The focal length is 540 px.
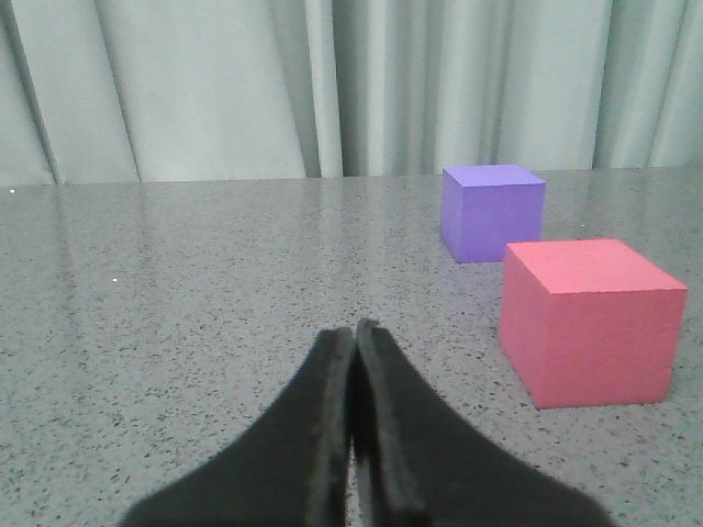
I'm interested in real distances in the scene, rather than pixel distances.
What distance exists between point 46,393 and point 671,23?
2.288 feet

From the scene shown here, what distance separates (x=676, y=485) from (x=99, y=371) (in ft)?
0.874

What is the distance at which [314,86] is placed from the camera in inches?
24.26

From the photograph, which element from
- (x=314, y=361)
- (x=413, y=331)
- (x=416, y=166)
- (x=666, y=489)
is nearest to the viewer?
(x=314, y=361)

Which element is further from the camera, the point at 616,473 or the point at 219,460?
the point at 616,473

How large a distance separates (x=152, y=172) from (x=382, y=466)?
632 millimetres

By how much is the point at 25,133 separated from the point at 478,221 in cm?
52.3

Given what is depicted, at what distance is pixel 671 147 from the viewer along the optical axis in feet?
2.196

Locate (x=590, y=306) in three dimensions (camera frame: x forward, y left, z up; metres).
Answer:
(0.230, -0.101, -0.029)

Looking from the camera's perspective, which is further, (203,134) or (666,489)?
(203,134)

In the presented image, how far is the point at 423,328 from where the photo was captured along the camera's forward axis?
0.313 metres

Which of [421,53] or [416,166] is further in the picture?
[416,166]

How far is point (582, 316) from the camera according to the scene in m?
0.231

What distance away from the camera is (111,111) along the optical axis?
612 millimetres

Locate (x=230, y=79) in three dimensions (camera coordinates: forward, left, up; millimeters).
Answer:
(608, 138, 179)

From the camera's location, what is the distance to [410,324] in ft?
1.046

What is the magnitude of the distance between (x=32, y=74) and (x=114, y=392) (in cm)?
46.9

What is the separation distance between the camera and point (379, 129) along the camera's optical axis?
0.637 metres

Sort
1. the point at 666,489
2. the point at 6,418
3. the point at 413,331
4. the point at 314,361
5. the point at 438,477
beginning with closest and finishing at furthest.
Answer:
the point at 438,477
the point at 314,361
the point at 666,489
the point at 6,418
the point at 413,331

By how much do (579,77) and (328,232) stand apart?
37.3 cm

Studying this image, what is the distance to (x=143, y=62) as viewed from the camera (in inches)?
23.58

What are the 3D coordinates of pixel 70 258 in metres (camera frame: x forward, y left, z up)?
(0.428, 0.222, -0.015)

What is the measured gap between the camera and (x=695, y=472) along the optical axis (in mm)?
210
